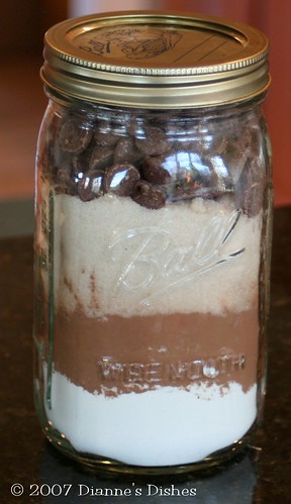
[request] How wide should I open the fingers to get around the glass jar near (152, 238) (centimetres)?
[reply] 9.4
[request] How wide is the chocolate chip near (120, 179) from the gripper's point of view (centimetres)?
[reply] 1.5
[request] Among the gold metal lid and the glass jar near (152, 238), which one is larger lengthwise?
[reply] glass jar
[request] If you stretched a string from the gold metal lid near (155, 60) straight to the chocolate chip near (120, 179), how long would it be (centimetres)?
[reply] 5.0
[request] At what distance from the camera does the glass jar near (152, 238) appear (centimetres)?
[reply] 64.0
